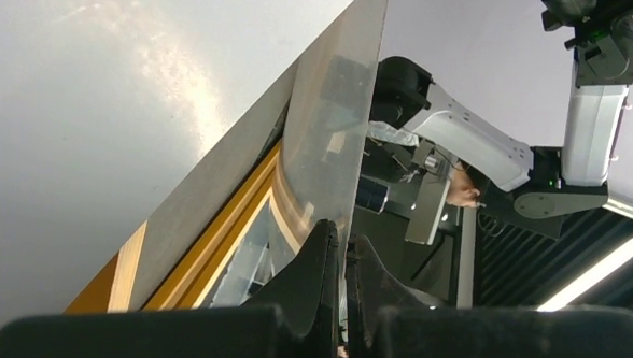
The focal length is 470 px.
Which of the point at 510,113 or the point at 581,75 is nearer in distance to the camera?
the point at 581,75

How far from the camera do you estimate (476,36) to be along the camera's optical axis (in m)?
0.861

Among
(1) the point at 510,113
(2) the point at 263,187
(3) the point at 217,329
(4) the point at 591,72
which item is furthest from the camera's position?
(1) the point at 510,113

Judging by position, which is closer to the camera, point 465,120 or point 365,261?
point 365,261

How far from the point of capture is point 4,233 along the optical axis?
0.110m

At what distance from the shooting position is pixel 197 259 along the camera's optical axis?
0.961 feet

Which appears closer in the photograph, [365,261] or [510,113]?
[365,261]

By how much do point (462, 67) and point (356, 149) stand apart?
0.852 meters

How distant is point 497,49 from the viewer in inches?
34.10

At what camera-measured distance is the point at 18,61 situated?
9.4 cm

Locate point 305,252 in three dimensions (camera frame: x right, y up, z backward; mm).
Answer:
(-2, -18, -115)

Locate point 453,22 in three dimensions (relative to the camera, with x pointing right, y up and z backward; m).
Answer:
(0.259, 0.296, -0.854)

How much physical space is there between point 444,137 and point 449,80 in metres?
0.357

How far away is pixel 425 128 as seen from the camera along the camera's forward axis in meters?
0.627

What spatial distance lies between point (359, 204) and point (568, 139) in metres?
0.538

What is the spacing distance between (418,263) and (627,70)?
213.67 inches

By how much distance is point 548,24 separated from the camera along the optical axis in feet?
1.573

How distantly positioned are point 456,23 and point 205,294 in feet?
2.469

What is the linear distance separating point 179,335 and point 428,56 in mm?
950

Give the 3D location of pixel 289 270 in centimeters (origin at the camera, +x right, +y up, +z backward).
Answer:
(-0.6, -2.0, -10.2)

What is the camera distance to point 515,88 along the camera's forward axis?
912mm

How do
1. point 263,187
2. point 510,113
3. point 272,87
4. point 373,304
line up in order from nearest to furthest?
point 373,304 < point 272,87 < point 263,187 < point 510,113

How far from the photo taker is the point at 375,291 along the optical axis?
0.292 feet
